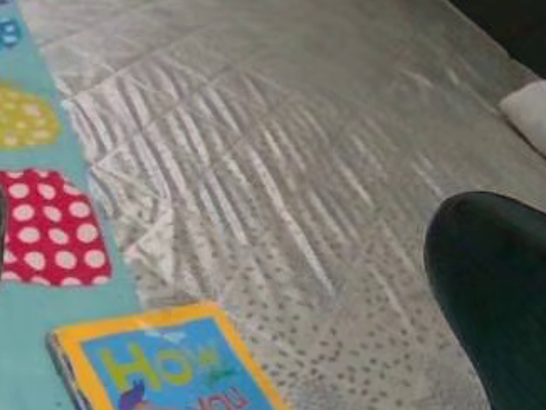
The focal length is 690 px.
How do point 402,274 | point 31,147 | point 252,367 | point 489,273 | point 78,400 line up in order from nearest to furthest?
point 489,273, point 78,400, point 252,367, point 31,147, point 402,274

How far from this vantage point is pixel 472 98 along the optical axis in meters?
1.376

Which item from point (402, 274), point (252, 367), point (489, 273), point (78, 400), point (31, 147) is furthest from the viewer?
point (402, 274)

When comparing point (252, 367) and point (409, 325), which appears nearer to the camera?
point (252, 367)

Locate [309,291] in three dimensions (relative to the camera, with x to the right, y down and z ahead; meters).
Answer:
(0.035, 0.085, 0.693)

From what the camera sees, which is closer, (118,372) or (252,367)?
(118,372)

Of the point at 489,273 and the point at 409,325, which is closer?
the point at 489,273

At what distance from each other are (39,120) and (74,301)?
0.253m

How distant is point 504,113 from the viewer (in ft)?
4.403

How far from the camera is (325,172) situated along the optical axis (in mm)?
885

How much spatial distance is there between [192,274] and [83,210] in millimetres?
119

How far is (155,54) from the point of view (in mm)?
944

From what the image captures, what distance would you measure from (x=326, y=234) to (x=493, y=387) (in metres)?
0.686

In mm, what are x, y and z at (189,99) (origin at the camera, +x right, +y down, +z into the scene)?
(-109, -137, 884)

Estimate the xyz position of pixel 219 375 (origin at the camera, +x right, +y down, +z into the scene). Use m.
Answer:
(-0.044, 0.137, 0.558)

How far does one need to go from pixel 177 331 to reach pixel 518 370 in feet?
1.651

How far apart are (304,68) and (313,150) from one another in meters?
0.261

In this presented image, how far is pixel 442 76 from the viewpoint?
140.5 centimetres

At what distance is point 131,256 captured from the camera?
2.045 ft

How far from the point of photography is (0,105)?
2.292ft

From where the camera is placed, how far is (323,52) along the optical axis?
122.6cm

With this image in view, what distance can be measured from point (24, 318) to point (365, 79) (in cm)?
83.4

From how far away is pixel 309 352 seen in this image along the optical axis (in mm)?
630
